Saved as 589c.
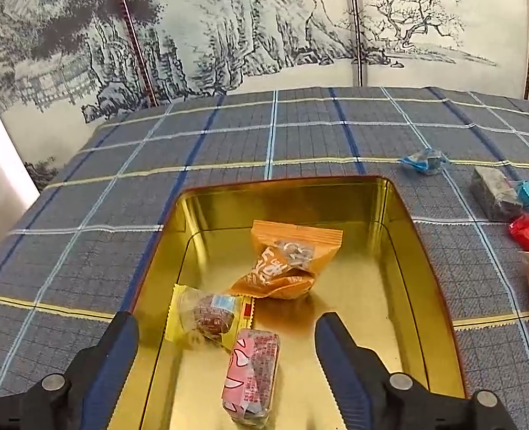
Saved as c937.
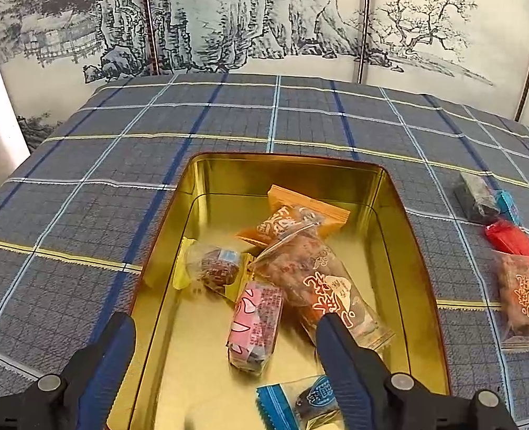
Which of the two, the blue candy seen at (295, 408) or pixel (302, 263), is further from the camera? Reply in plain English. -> The more distant is pixel (302, 263).
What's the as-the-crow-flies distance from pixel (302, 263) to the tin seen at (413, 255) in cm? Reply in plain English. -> Straight line: 8.0 centimeters.
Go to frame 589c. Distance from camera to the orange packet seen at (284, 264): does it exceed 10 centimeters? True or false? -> True
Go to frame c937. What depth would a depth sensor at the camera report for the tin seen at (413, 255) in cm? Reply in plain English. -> It's roughly 20.9 centimeters from the lens.
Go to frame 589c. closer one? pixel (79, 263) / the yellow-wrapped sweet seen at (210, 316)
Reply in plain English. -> It's the yellow-wrapped sweet seen at (210, 316).
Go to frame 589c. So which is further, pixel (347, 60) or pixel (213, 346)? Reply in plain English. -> That would be pixel (347, 60).
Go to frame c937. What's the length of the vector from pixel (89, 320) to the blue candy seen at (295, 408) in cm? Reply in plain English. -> My estimate is 15.6 centimeters.
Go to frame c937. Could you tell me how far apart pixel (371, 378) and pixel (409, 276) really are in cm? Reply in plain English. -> ~15.5 centimeters
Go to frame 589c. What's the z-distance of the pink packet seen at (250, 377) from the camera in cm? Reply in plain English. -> Maybe 15.1 centimeters.
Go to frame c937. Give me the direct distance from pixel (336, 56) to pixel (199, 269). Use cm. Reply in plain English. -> About 66.1 centimeters apart.
